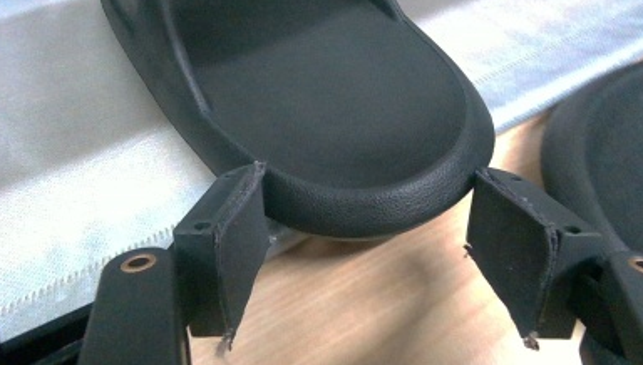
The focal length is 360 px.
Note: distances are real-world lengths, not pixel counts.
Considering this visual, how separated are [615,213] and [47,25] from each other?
0.297 metres

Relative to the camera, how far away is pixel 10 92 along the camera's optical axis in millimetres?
186

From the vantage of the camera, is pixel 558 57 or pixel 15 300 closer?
pixel 15 300

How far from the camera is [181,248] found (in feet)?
0.221

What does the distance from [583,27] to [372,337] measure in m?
0.180

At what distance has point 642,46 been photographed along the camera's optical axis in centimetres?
16.3

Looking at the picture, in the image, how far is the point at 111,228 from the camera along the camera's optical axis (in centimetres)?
13.5

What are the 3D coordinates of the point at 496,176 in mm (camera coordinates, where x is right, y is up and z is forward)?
(43, 1, 87)

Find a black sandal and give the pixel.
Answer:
[315,87]

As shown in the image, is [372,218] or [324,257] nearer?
[372,218]

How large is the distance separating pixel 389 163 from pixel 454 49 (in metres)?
0.095

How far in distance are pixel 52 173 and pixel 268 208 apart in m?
0.112

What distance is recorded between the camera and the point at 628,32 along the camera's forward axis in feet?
0.547

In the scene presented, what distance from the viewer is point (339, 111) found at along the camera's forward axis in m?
0.122

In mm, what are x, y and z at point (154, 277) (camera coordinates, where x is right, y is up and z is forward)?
(-28, -16, 63)

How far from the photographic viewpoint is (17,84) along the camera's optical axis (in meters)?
0.189

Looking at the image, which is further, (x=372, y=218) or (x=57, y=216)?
(x=57, y=216)

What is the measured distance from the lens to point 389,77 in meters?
0.137
